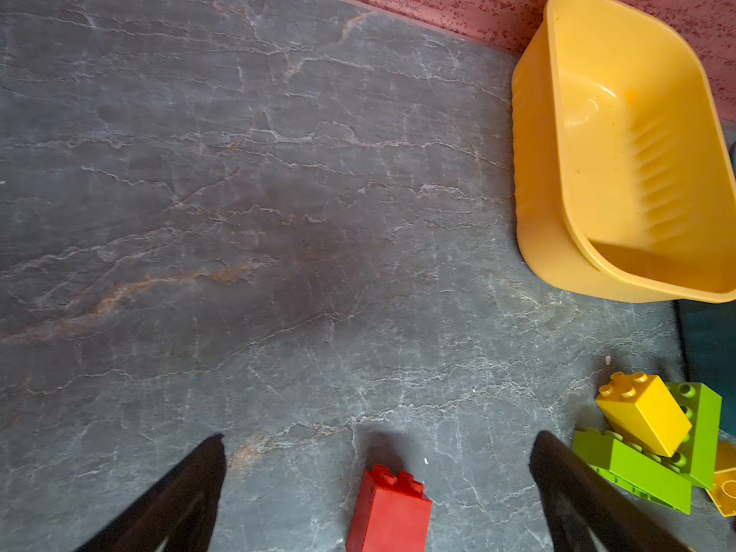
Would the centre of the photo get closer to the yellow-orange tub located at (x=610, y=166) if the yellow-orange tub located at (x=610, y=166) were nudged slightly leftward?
Yes

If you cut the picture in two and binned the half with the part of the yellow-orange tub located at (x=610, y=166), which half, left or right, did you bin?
Right

